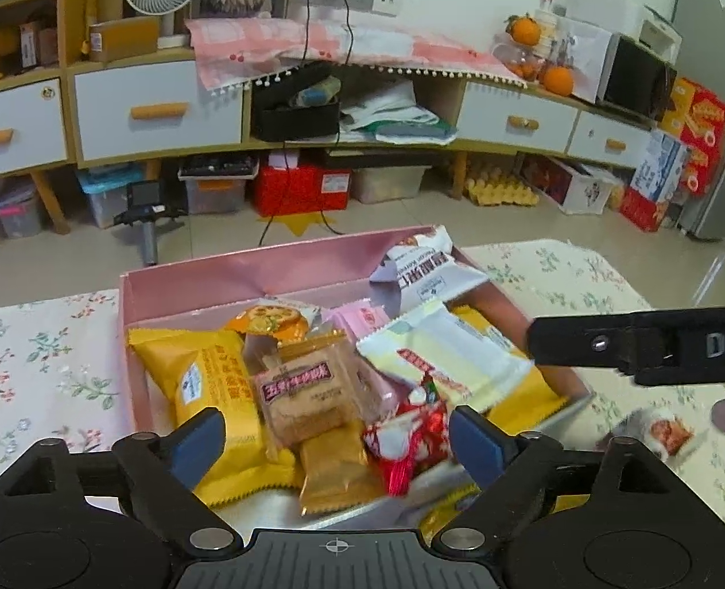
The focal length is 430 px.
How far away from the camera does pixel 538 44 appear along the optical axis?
1.151 metres

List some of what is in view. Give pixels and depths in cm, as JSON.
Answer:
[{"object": "white-green packet", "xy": [446, 356], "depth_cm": 23.1}, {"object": "red candy packet", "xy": [406, 442], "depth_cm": 17.3}, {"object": "pink box", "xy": [245, 270], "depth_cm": 29.7}, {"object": "white packet", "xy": [423, 264], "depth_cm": 29.7}, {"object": "brown biscuit packet", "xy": [303, 396], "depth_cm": 19.0}]

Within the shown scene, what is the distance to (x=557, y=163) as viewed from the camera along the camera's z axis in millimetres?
1357

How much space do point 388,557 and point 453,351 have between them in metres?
0.181

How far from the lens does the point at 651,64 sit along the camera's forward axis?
1052 mm

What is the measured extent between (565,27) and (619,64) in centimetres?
23.1

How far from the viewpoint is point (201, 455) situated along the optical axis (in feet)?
0.363

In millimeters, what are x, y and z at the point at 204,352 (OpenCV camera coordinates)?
(-80, 29, 207)

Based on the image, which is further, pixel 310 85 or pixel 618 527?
pixel 310 85

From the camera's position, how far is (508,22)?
1.119 m

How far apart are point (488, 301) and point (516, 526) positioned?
0.254 m

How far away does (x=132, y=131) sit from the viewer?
29.68 inches

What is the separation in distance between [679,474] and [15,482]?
376 millimetres

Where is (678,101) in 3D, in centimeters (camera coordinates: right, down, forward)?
(126.0, -77.2, 122.4)

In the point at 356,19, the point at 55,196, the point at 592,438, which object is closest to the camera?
the point at 592,438

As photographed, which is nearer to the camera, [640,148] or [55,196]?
[55,196]

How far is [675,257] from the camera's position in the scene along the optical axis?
1360mm

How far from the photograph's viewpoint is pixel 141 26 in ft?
2.150
